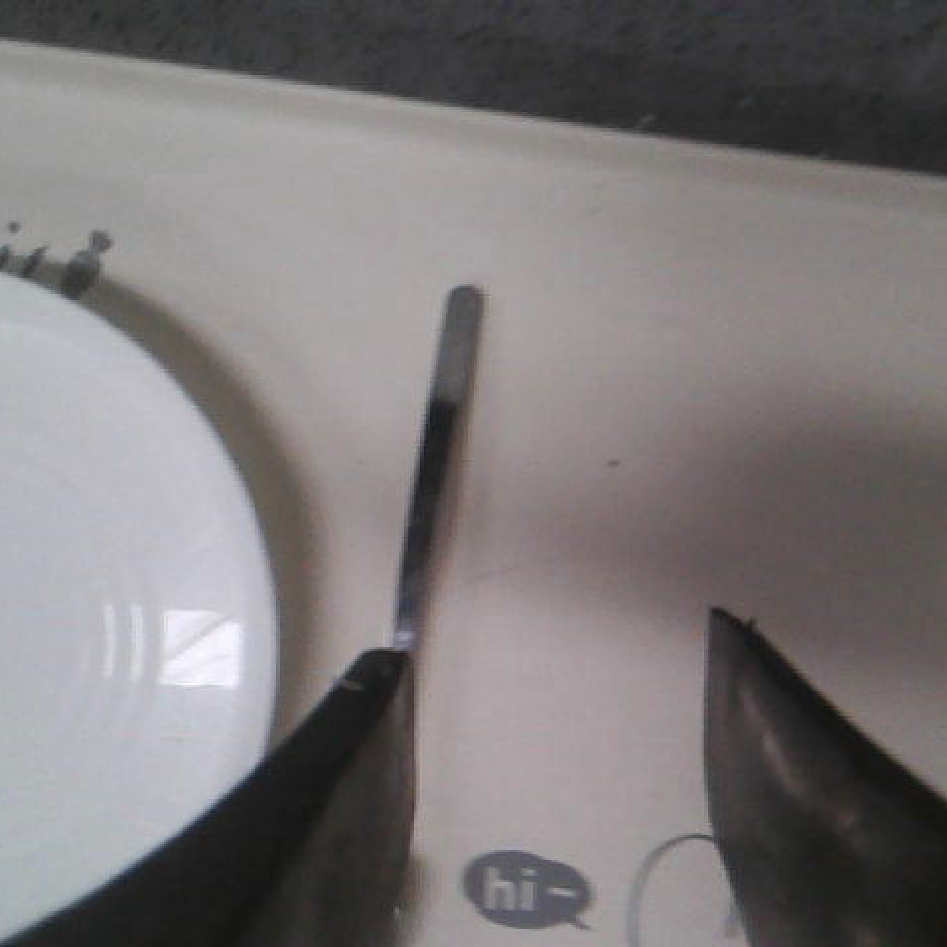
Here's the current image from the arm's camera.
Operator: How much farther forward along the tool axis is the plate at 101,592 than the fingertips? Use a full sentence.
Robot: Measured along the approach axis, the fingertips are short of the plate at 101,592 by 11.2 cm.
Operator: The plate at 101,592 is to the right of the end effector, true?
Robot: no
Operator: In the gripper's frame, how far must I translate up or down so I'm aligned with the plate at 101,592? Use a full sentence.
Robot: For the arm to point straight at the plate at 101,592, its up/down shift in the gripper's own frame is 4.5 cm down.
